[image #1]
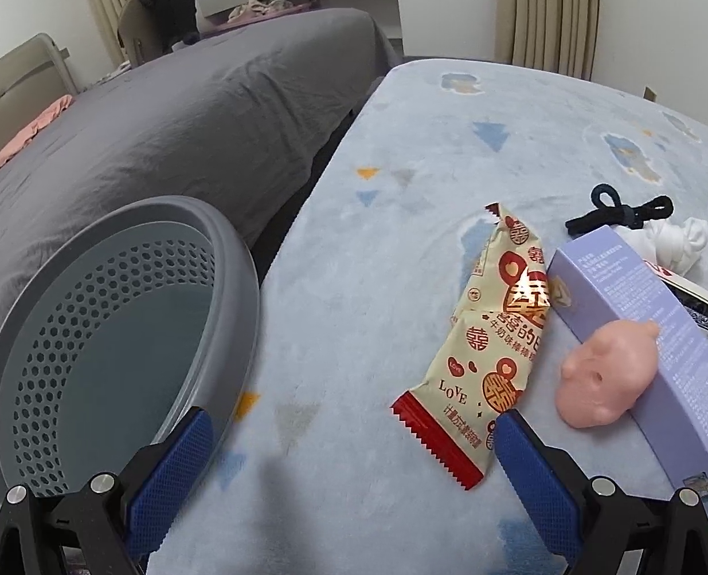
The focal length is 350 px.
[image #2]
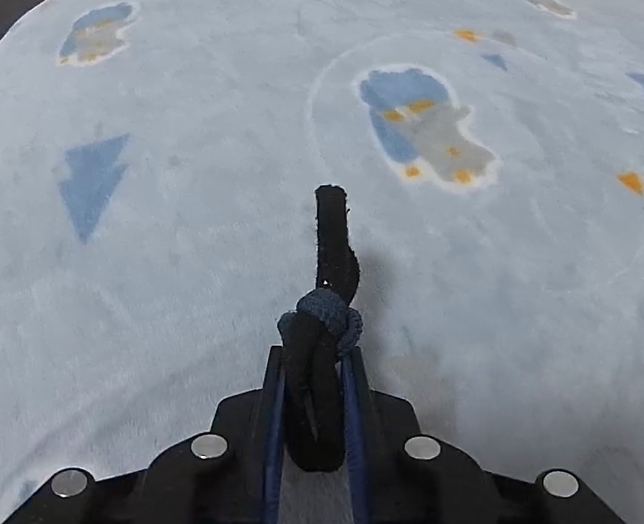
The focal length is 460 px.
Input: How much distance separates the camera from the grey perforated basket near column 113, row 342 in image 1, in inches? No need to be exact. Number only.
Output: 12
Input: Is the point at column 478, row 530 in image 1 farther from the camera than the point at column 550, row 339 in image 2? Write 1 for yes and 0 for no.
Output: 0
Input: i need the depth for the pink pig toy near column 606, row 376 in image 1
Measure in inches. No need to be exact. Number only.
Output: 4
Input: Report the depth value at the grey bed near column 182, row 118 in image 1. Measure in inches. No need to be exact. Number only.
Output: 16
